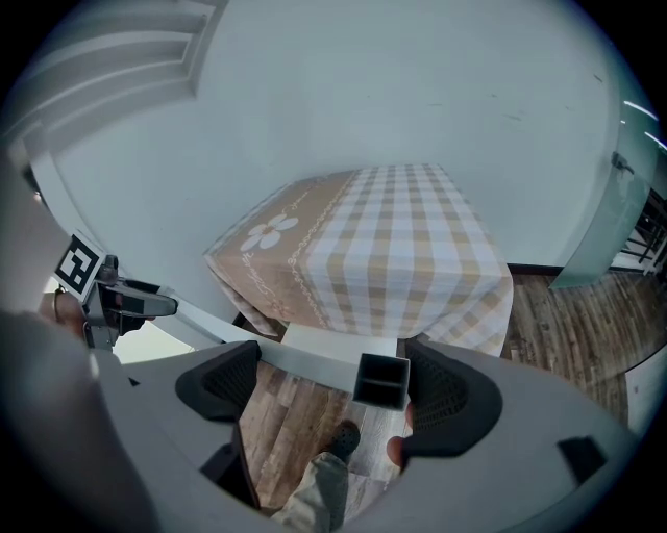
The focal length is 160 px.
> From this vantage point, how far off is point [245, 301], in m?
about 0.607 meters
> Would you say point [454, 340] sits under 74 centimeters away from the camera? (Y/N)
Y
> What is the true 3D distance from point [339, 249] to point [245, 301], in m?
about 0.529 meters
